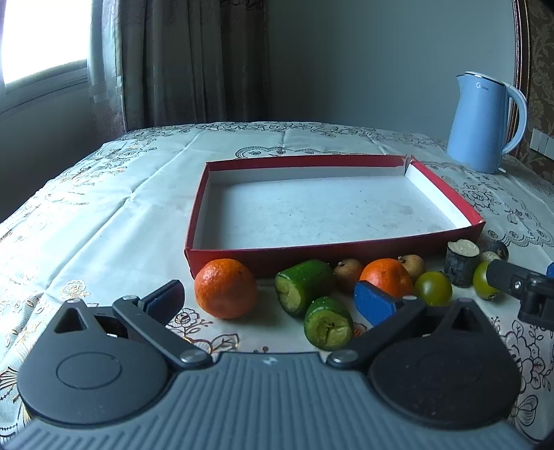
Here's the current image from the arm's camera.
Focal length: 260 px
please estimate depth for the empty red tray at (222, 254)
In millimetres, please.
About 190 millimetres
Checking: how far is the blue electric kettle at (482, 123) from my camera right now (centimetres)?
About 40.2 centimetres
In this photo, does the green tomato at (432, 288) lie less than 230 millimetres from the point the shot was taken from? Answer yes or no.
Yes
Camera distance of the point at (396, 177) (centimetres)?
About 37.1 centimetres
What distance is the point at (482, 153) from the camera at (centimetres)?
About 42.8 centimetres
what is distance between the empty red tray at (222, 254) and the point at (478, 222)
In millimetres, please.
About 280 millimetres
